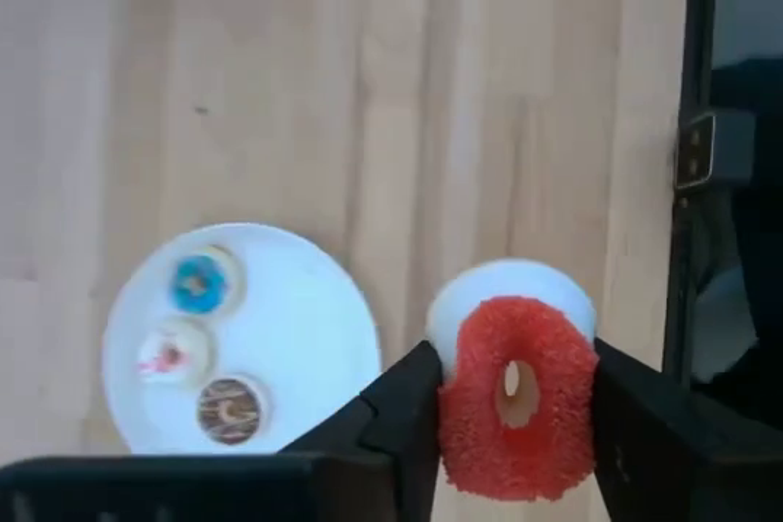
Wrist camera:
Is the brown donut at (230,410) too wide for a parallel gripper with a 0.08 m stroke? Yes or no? No
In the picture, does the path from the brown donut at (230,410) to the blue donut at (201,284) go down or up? up
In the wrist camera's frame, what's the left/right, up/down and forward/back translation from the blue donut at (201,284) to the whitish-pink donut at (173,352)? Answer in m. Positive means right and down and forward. -0.02, 0.05, 0.00
